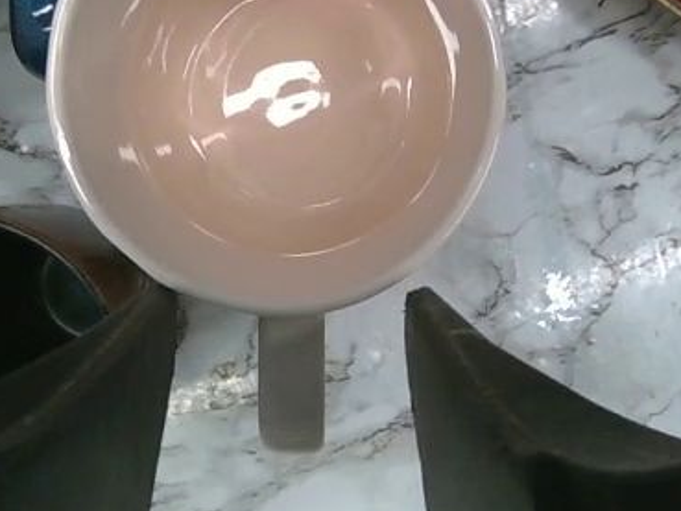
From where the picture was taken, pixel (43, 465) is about 8.1 centimetres away.
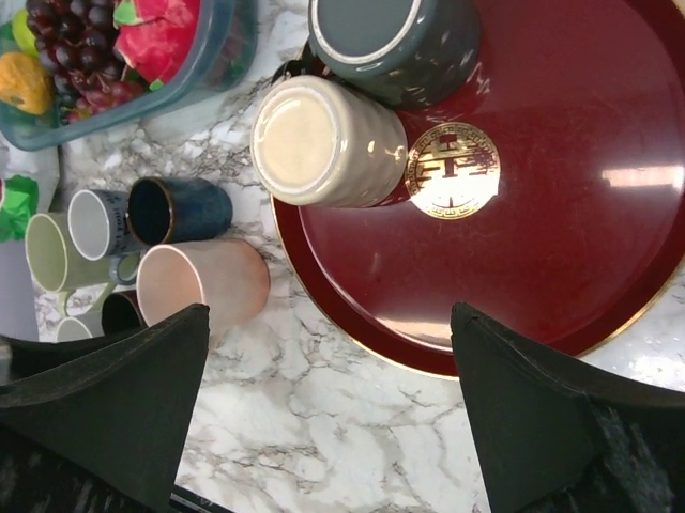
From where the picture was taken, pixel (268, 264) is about 41.1 centimetres away.
